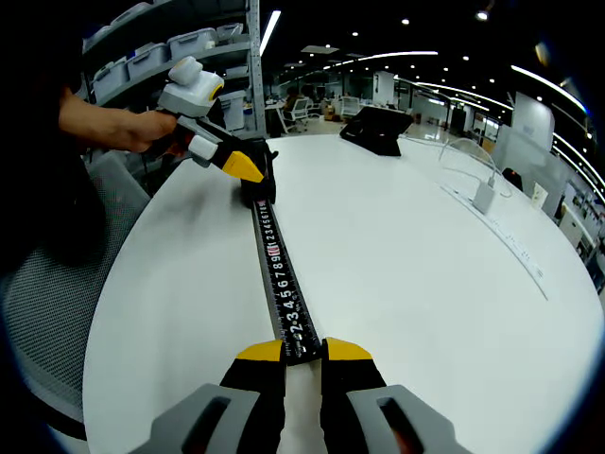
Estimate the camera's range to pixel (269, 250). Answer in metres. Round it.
Pixel (269, 250) sits about 0.18 m away.
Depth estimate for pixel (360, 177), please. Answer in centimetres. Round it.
Pixel (360, 177) sits about 34 cm away.
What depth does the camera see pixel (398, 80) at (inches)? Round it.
Roughly 160 in from the viewpoint.
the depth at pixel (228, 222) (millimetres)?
Around 243 mm.
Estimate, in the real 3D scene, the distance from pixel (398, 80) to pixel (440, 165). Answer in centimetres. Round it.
~631 cm
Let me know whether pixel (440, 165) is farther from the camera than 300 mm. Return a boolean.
true
